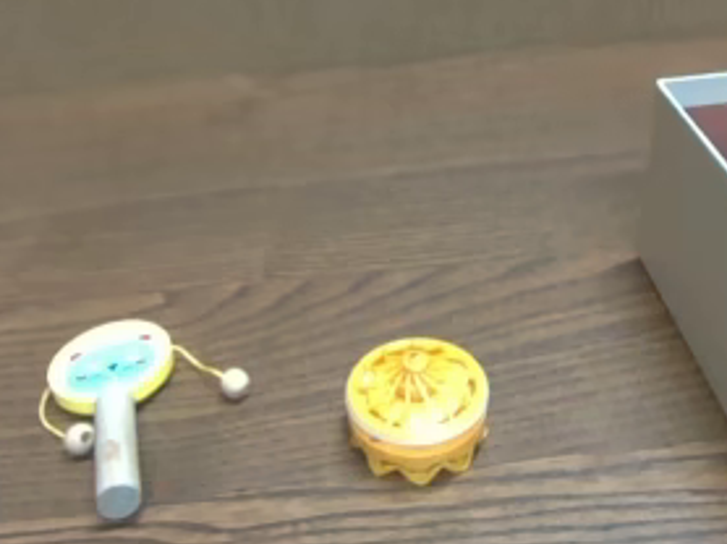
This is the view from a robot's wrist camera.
1. please estimate depth for the round yellow toy located at (417, 393)
Use centimeters. Roughly is fine. Tell me briefly.
The range from the camera to the round yellow toy located at (417, 393) is 30 centimetres.
2. Planning a pinch grasp on the round yellow toy located at (417, 393): how wide is it (centimeters)? Roughly is fine. Tell me briefly.
The round yellow toy located at (417, 393) has a width of 5 centimetres.
